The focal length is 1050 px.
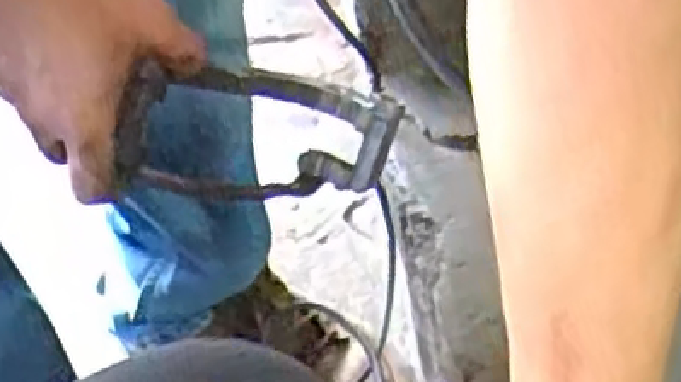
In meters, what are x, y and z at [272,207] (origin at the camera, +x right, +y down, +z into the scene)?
(-0.065, 0.015, 1.017)

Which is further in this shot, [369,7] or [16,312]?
[369,7]

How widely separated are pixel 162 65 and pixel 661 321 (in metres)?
0.280

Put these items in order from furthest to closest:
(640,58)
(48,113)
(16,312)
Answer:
(16,312) → (48,113) → (640,58)

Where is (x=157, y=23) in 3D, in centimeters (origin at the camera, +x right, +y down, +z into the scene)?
(-8.5, -7.8, 49.4)

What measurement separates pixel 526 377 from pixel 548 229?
56 mm

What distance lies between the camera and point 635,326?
37.0cm

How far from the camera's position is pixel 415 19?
792mm

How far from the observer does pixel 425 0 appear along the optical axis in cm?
78.0

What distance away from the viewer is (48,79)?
49.0 cm

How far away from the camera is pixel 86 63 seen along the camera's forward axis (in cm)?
48.7

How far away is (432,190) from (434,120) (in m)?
0.061

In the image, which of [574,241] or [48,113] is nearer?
[574,241]

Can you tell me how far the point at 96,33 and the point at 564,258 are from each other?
241mm

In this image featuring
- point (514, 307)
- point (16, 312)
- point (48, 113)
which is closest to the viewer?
point (514, 307)

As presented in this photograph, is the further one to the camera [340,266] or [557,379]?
[340,266]

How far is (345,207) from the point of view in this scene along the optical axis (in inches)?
40.26

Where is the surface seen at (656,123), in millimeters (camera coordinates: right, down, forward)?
(107, -23, 350)

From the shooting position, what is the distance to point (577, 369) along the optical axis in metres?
0.376

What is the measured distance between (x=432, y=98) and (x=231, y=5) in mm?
175

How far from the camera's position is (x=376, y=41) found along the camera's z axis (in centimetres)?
80.5

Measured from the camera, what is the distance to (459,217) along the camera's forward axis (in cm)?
68.7

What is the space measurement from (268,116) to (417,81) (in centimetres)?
38.4
